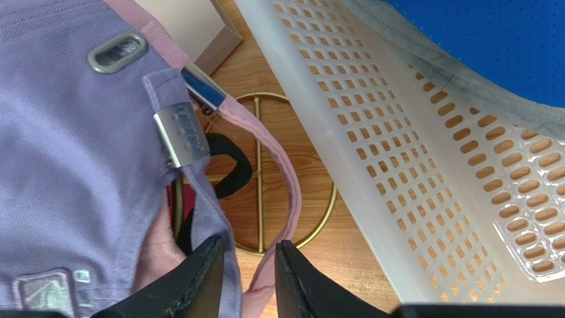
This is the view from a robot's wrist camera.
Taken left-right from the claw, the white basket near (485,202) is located 16 centimetres right.
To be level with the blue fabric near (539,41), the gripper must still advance 8 centimetres.
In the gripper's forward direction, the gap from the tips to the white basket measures 7 centimetres.
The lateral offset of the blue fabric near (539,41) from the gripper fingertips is 13 centimetres right.
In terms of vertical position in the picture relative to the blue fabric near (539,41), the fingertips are further down.
